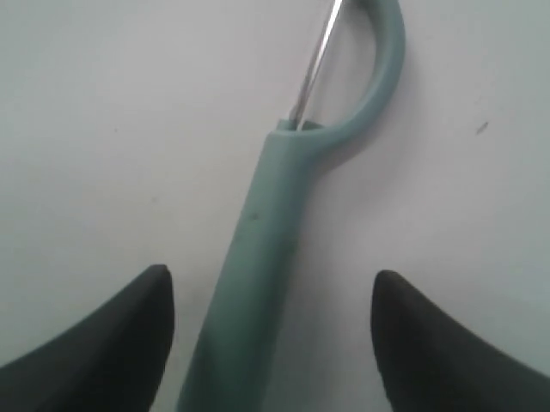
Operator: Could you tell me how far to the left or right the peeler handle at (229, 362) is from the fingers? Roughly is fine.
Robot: 1 centimeter left.
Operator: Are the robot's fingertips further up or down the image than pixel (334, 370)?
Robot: In the image, the robot's fingertips appear further up.
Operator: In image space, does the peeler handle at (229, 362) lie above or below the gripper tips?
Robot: The peeler handle at (229, 362) appears below the gripper tips in the photo.
